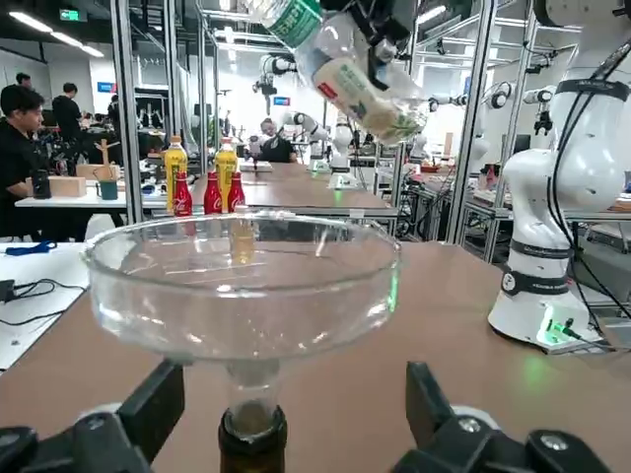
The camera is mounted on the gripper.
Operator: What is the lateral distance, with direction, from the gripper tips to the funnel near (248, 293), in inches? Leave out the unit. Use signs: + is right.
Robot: -0.4
